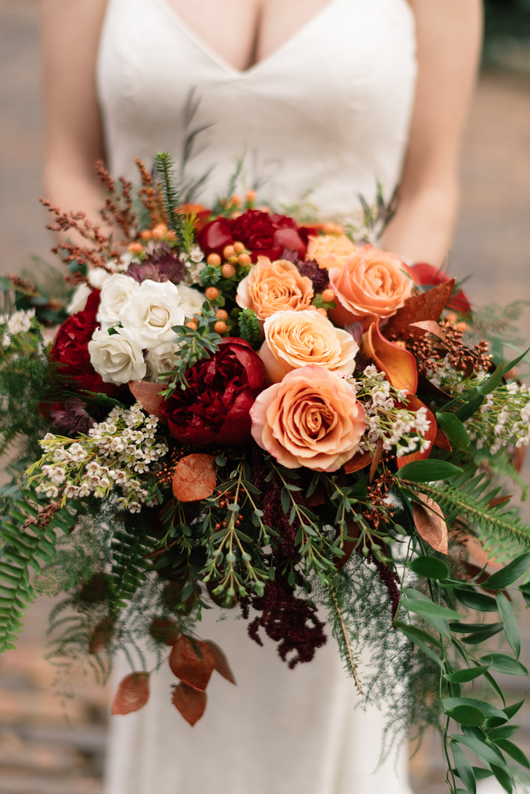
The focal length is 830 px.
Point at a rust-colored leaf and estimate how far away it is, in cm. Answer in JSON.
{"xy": [419, 311], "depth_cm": 69.7}
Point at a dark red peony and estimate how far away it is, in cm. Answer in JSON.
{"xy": [256, 235], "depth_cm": 73.3}
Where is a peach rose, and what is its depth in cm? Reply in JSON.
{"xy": [309, 420], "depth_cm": 62.1}
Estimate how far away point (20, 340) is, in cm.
76.0
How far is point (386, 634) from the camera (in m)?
0.691
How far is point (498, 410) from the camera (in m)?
0.683
